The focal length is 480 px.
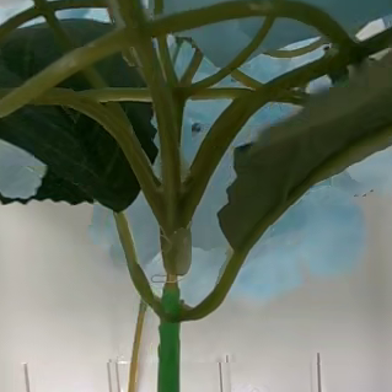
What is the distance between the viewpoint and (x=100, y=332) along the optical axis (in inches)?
10.08

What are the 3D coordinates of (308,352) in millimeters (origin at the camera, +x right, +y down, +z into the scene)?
(59, 81, 252)

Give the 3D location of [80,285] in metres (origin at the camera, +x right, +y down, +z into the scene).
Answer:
(-0.062, 0.048, 0.254)

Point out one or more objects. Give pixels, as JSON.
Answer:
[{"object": "blue flower", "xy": [246, 34]}]

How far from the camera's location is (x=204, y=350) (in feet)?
0.835

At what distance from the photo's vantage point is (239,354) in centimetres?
25.4

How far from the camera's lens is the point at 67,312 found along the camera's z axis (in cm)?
25.6

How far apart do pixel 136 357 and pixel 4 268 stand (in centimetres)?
8.6

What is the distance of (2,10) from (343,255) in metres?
0.209

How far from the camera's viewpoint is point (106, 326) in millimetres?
256

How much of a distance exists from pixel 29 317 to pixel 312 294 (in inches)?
5.97

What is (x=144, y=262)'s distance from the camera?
0.251 m

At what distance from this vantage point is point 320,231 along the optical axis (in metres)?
0.245

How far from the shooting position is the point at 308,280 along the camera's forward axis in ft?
0.817

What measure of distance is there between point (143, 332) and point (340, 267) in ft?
0.355
